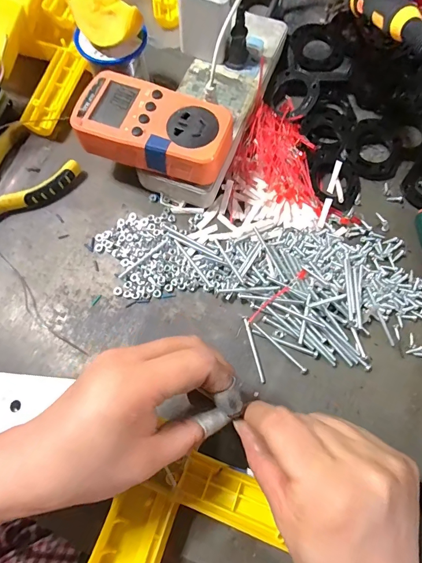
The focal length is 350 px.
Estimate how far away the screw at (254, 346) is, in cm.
29.3
